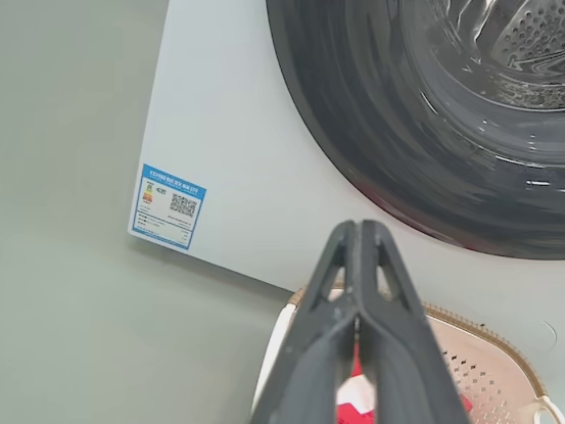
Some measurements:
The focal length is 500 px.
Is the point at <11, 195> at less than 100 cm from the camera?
yes
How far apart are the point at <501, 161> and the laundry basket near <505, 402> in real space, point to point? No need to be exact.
27 cm
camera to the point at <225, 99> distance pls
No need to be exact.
47 cm
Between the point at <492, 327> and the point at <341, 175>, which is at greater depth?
the point at <492, 327>
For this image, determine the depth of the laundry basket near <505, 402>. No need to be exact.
52 cm
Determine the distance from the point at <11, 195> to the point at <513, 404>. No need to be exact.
64 cm
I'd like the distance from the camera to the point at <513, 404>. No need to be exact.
51 cm
